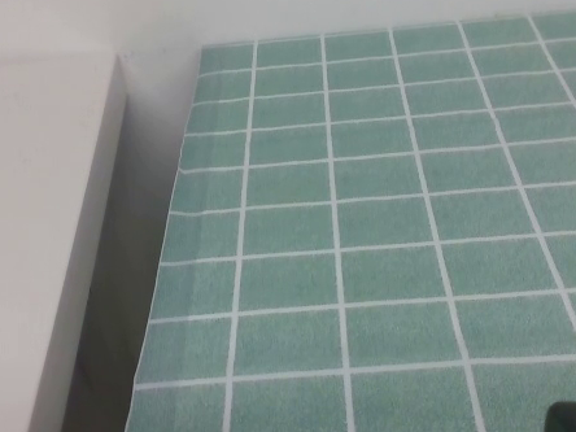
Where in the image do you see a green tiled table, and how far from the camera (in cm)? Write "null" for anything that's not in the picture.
[402, 226], 40.1 centimetres
